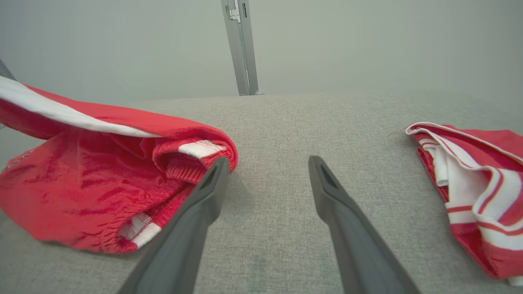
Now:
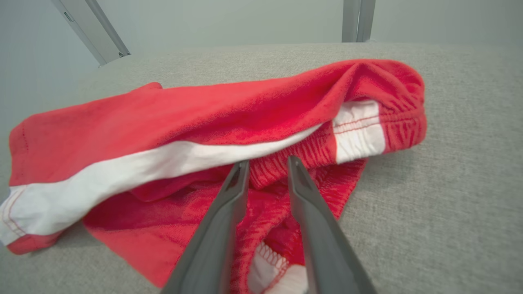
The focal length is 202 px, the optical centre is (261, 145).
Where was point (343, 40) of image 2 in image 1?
[240, 92]
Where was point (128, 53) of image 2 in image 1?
hidden
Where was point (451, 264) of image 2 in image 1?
[232, 197]
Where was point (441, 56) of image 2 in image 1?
[269, 102]
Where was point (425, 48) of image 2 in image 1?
[263, 98]
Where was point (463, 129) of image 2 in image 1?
[259, 139]
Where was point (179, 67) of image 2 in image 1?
hidden
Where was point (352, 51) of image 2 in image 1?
[222, 102]
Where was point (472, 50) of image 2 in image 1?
[287, 97]
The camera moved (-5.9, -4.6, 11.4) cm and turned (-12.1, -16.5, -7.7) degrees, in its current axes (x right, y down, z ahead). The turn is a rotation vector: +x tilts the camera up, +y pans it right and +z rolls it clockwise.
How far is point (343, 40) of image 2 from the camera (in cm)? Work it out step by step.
Same point in image 1: (240, 92)
Lens distortion: small
Corrected for the turn = (240, 92) rotated by (12.1, 16.5, 7.7) degrees = (311, 43)
Parallax in x = 311 - 343 = -32 px
Pixels from centre = 311 - 261 = 50 px
Depth = (focal length * move right - pixels from centre * move ahead) / parallax = (202 * (-5.9) - 50 * 11.4) / (-32) = (-1191.8 - 570) / (-32) = -1761.8 / (-32) = 55.1 cm
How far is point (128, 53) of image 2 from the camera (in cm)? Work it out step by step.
Same point in image 1: hidden, so can't triangulate
Depth ~ 95.6 cm
